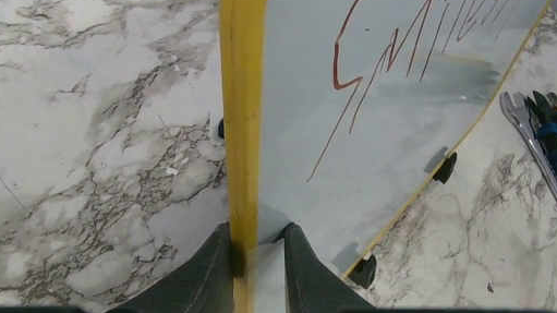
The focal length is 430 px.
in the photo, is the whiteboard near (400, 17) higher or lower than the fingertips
higher

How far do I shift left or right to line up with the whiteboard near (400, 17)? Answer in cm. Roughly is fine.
right: 4

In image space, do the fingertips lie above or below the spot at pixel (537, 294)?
above

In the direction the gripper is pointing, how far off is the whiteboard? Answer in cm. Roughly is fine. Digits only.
3

